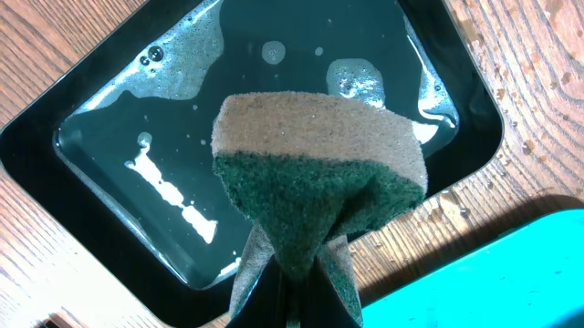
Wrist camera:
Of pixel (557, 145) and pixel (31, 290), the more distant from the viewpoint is pixel (31, 290).
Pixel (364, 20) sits 7.4 inches from the camera.
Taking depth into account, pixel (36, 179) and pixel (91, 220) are 1.7 inches apart.
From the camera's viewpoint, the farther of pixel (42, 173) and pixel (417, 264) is pixel (417, 264).
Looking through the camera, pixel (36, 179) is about 7.8 inches away.
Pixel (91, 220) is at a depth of 8.6 inches.
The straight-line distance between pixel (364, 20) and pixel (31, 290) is 14.1 inches.
